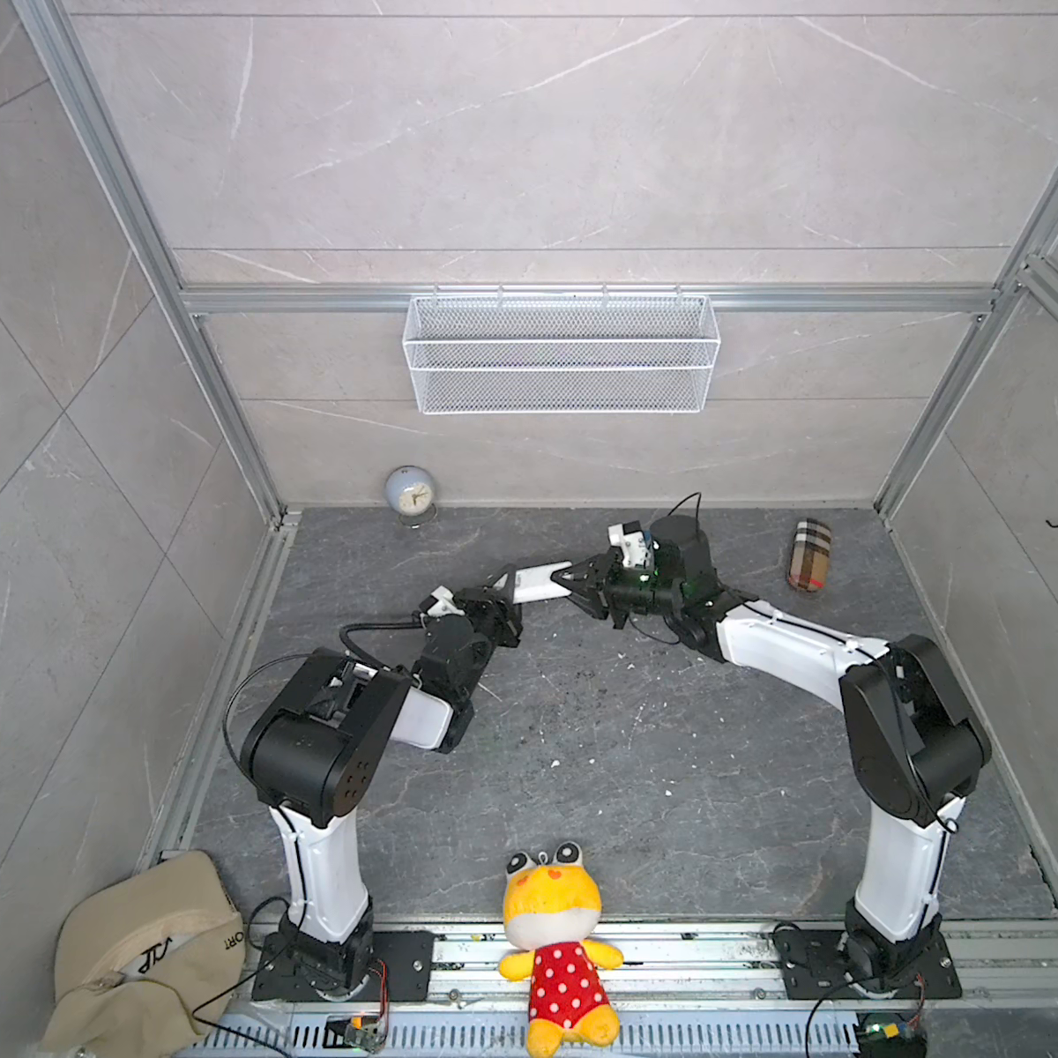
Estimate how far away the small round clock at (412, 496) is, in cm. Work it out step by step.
Endpoints: (398, 467), (427, 525)
True size ~ 11.8 cm
Apparent size = sqrt((427 - 398)**2 + (525 - 467)**2) = 65 px
Focal length ~ 640 px
Depth = focal length * true size / apparent size = 640 * 11.8 / 65 = 116.2 cm
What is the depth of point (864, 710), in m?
0.513
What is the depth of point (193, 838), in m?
0.850
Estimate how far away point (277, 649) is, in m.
0.544
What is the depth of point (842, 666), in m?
0.549
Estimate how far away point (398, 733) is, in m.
0.633
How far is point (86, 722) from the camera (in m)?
0.776
